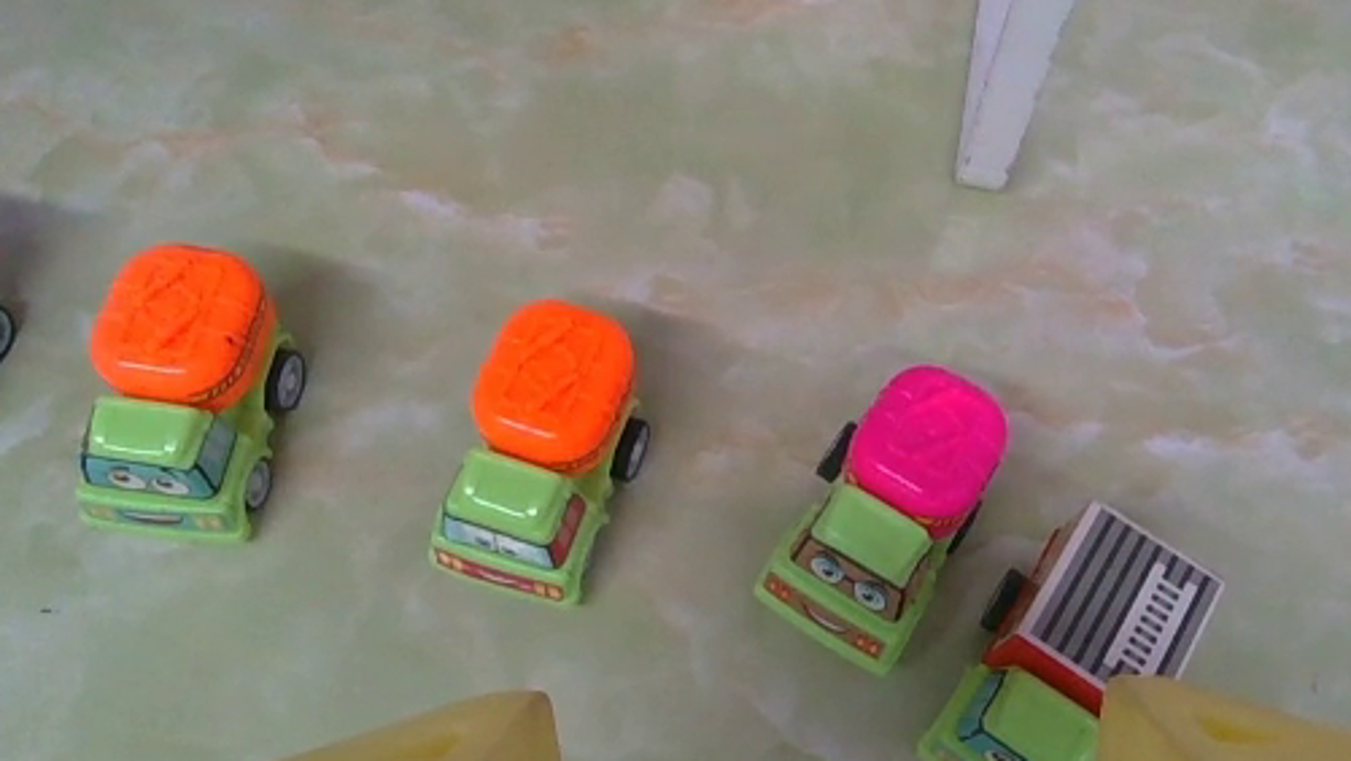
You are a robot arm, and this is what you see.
1. With y measured upward from the image's bottom edge, is the y of the grey-striped car at pixel column 1088, row 657 less than the y of the pink-topped car at pixel column 891, row 514?
yes
2. Which of the pink-topped car at pixel column 891, row 514 or the orange-topped car at pixel column 182, row 389 would a right-to-left scan of the image pass over first?
the pink-topped car
3. Which object has less sideways clearance from the picture's right border, the orange-topped car at pixel column 182, row 389 or the grey-striped car at pixel column 1088, row 657?
the grey-striped car
